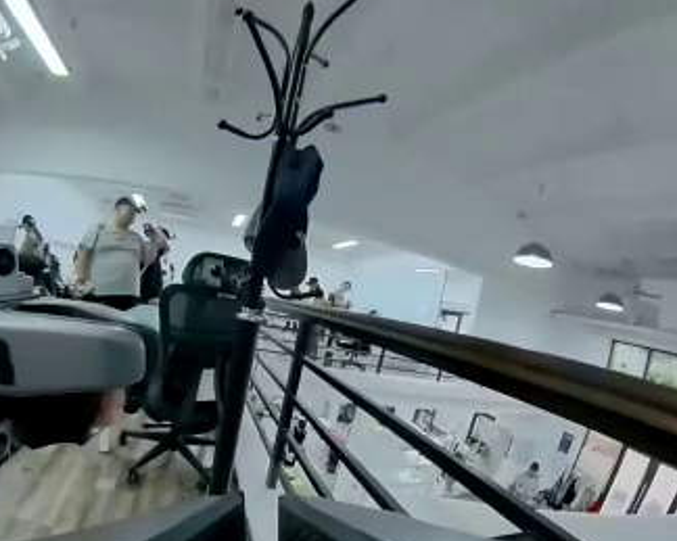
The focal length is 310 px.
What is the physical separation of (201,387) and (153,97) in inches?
166.62

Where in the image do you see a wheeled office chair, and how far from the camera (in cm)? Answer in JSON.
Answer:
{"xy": [189, 349], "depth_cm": 124.6}

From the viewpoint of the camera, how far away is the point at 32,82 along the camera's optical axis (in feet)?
9.365

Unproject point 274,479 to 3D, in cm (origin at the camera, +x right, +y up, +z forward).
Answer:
(-27.5, -103.2, 133.0)

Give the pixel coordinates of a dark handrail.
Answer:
(586, 393)

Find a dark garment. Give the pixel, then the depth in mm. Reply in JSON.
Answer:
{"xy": [287, 228], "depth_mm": 632}

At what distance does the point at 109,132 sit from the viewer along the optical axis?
11.797ft

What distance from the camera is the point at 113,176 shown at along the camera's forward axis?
12.525ft

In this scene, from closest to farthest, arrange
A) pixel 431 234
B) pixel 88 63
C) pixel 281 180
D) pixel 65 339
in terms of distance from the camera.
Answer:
pixel 65 339
pixel 281 180
pixel 88 63
pixel 431 234

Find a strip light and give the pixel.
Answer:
(32,28)

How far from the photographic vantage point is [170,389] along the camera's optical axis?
118.5 cm

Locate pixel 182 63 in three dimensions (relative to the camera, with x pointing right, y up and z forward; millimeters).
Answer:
(-1725, 2657, 3398)

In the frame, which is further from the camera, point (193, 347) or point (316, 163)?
point (193, 347)

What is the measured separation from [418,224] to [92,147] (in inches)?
200.53

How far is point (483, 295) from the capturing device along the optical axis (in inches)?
257.70

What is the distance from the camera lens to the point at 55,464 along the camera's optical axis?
0.978m

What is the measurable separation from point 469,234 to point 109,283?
5.689 meters

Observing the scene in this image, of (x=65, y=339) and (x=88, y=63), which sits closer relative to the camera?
(x=65, y=339)

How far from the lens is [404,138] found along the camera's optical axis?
15.923ft

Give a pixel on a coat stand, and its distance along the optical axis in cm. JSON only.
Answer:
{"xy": [291, 124], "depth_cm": 69.2}

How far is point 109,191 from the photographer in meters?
3.883

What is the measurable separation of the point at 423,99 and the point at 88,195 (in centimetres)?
475.5
